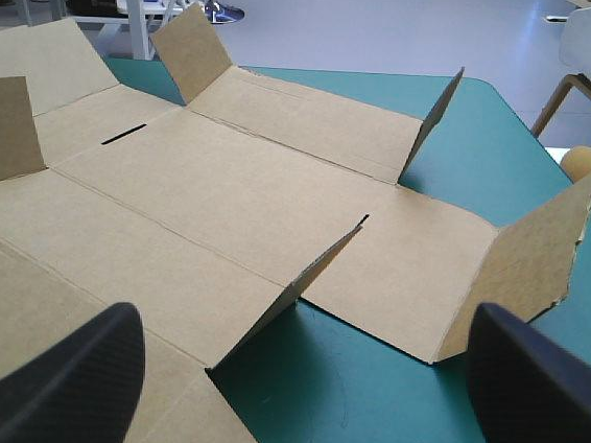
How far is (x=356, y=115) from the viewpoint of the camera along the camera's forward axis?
0.614m

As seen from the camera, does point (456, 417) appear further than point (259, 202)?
No

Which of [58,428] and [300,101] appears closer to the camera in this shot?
[58,428]

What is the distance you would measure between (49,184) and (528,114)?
8.021 ft

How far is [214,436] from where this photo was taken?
28.7cm

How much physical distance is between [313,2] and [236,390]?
147.80 inches

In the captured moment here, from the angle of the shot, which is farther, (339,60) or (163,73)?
(339,60)

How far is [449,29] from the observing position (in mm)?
3429

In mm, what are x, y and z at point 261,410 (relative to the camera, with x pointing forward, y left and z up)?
(302, 19, -108)

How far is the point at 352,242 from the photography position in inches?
16.86

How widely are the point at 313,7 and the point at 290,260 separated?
352.1 cm

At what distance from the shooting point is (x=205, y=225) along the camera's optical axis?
43.1 centimetres

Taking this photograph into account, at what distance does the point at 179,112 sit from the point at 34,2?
2862mm

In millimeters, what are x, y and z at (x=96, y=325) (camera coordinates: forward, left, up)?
(105, 40, -21)

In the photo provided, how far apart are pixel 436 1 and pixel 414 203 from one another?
4.028m

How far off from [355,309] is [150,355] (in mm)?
141

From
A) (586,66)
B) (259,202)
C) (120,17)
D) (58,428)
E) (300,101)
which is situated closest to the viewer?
(58,428)

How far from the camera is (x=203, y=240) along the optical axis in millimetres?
416

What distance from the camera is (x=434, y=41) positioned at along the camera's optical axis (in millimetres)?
3224

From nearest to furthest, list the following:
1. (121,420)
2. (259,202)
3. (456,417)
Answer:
(121,420), (456,417), (259,202)

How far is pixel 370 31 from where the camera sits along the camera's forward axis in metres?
3.263

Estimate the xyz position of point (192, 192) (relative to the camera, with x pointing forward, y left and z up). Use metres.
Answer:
(0.466, 0.093, 0.026)

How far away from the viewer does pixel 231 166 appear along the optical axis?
50.5cm
